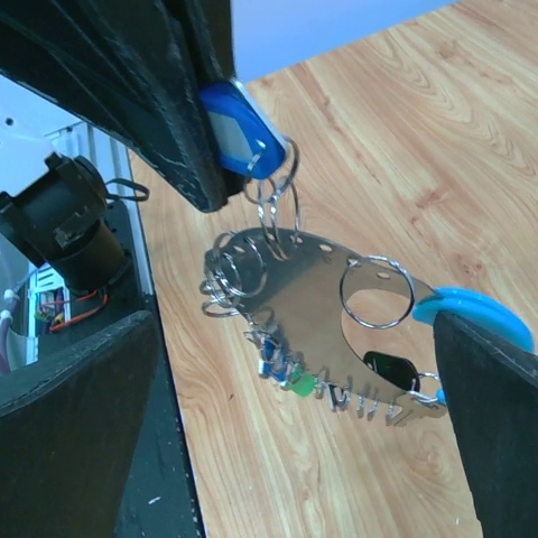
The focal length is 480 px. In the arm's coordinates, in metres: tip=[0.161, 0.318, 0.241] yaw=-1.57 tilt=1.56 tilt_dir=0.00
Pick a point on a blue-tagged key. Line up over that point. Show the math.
Blue-tagged key: pixel (251, 140)
Where the gripper would land: (356, 503)
Offset right in the picture ~ 0.006 m (as if seen from straight overhead; perspective puts the point's pixel left of the landing spot)
Offset up in the picture ~ 0.008 m
Picture right, in the arm's axes = (cos(yaw), sin(yaw)) = (cos(-1.57), sin(-1.57)) = (0.001, -1.000)
Picture up, in the arm's axes = (-sin(yaw), cos(yaw)) = (1.000, 0.001)
Move = offset right * picture right + offset up * picture up = 0.006 * (0.001, -1.000) + 0.008 * (1.000, 0.001) = (0.008, -0.006) m
New position = tip + move = (0.161, 0.318) + (0.008, -0.006) = (0.169, 0.312) m
Length of the move = sqrt(0.008**2 + (-0.006)**2) = 0.010 m
Already lined up (within 0.02 m)? 0.010 < 0.02, so yes
